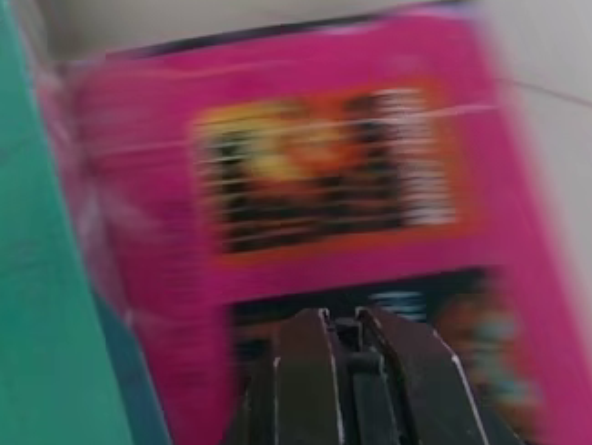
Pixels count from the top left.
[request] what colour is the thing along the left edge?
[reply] green
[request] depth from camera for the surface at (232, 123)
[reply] 12.6 centimeters
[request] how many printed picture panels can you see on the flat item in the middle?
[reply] two panels
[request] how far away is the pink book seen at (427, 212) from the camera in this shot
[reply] 12.3 centimeters
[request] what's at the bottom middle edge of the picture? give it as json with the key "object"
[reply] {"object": "gripper fingers"}
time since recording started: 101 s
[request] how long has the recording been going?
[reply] it's been going for 101 s.
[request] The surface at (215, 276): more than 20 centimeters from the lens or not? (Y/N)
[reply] N
